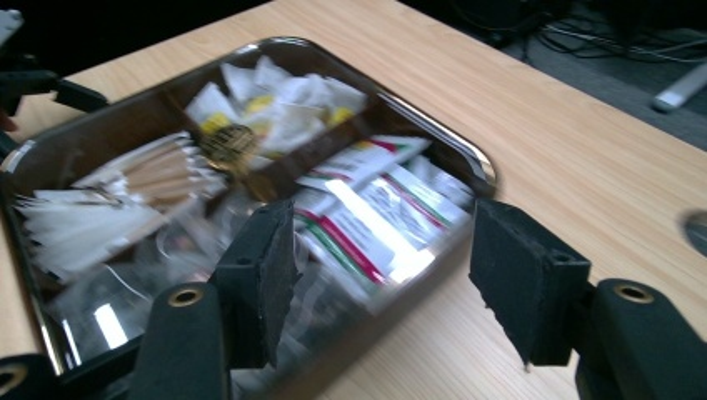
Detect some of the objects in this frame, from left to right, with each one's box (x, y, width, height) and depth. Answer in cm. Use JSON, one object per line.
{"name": "brown plastic tray", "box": [2, 37, 493, 361], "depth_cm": 26.3}
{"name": "white condiment packet", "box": [185, 82, 53, 41], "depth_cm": 30.1}
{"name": "white condiment packet", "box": [220, 63, 47, 47], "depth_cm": 31.1}
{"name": "white condiment packet", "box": [253, 55, 39, 37], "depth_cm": 32.3}
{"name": "white condiment packet", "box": [260, 103, 65, 52], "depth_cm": 27.9}
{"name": "white condiment packet", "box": [273, 73, 59, 35], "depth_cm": 29.5}
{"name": "white paper stick packet", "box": [297, 135, 133, 55], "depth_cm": 25.1}
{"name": "white condiment packet", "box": [325, 77, 42, 36], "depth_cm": 29.9}
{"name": "white paper stick packet", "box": [404, 155, 71, 52], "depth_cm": 25.0}

